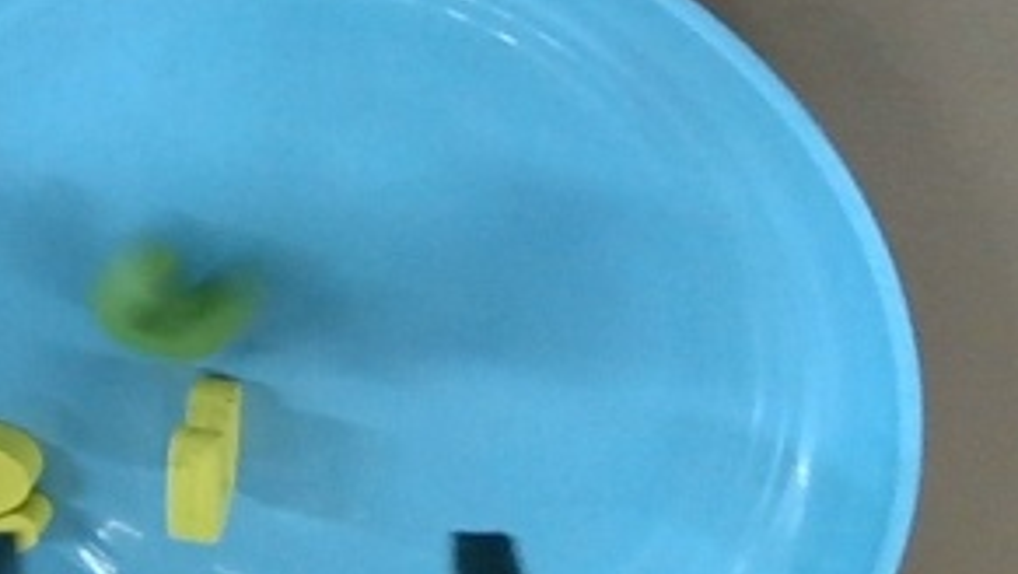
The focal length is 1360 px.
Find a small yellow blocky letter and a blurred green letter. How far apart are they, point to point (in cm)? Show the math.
Small yellow blocky letter: at (208, 463), depth ≈ 22.8 cm
Blurred green letter: at (169, 288), depth ≈ 23.3 cm
Gap in the image plane ≈ 3.0 cm
Depth gap = 23.3 - 22.8 = 0.5 cm
Straight-line distance = √(gap in the image plane² + depth gap²) = √(3.0² + 0.5²) = 3.0 cm
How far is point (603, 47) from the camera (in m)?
0.201
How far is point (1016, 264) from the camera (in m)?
0.216
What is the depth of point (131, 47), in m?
0.216
